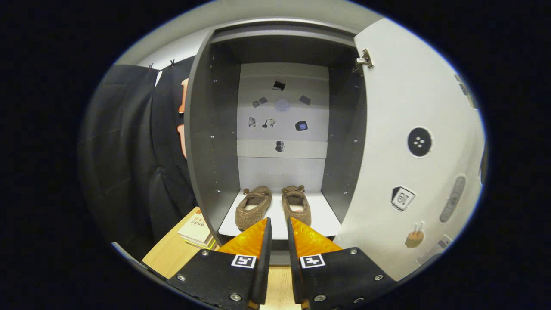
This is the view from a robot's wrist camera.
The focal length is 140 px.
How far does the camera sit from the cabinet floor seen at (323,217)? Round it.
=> Along the camera's viewing axis, the cabinet floor seen at (323,217) is 0.38m out.
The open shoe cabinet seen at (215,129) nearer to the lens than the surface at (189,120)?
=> no
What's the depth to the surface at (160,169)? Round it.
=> The distance between the lens and the surface at (160,169) is 0.72m.
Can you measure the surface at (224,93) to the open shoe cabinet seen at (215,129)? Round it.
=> The segment joining the surface at (224,93) and the open shoe cabinet seen at (215,129) has a length of 0.13m.
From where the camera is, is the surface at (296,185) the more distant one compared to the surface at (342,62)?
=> yes
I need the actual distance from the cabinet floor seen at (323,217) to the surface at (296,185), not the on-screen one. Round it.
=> The distance from the cabinet floor seen at (323,217) to the surface at (296,185) is 0.21m.
